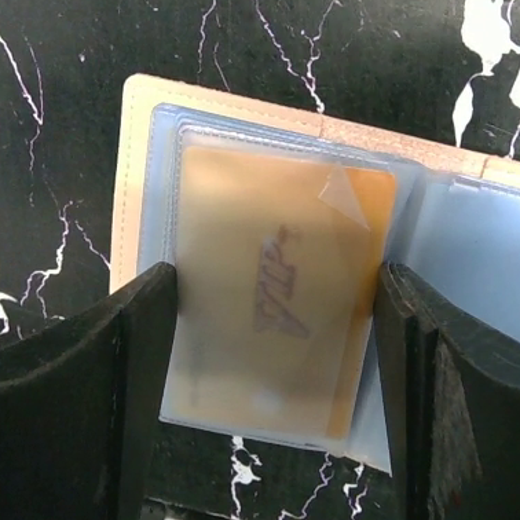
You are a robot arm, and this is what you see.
(1) Measure how far the orange card at (281, 292) is from the gripper's fingertips. (Unit: millimeters)
Solution: 5 mm
